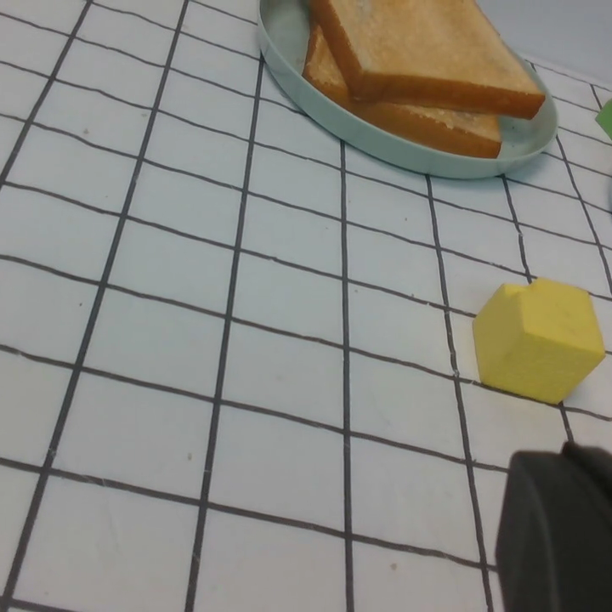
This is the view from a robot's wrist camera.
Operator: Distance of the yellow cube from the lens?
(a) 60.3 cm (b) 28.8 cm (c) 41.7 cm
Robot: (b)
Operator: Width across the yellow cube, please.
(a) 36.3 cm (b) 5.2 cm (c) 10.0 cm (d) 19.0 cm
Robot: (b)
